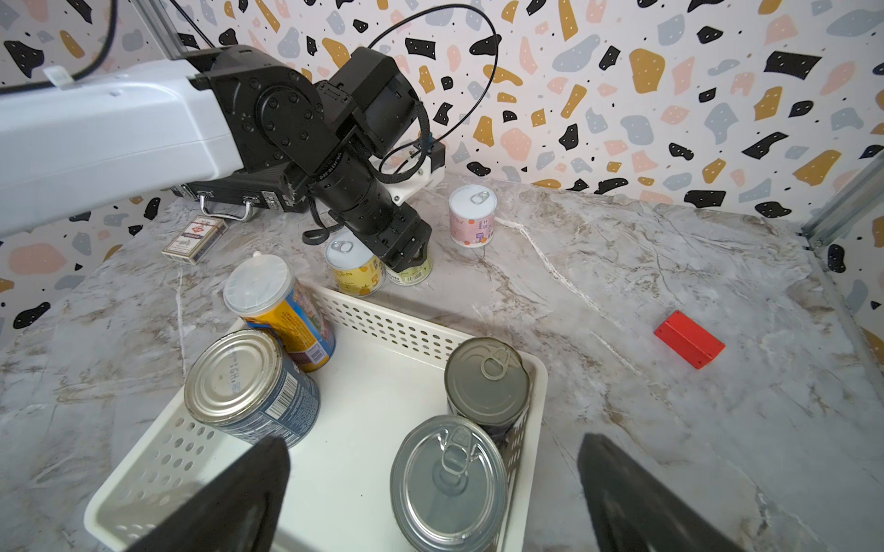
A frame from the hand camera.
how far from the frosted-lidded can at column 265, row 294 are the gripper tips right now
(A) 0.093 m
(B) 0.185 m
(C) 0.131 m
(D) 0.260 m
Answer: D
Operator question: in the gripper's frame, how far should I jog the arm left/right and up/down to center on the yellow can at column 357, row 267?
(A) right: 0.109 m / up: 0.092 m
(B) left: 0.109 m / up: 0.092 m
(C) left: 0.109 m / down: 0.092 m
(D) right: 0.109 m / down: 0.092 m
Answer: C
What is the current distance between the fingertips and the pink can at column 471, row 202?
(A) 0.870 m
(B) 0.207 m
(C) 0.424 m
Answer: C
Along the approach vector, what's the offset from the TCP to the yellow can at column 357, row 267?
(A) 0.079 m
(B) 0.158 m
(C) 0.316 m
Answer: C
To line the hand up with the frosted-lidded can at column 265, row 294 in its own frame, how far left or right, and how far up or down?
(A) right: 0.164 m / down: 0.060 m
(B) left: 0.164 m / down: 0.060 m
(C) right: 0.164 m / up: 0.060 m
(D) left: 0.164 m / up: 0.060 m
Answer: B
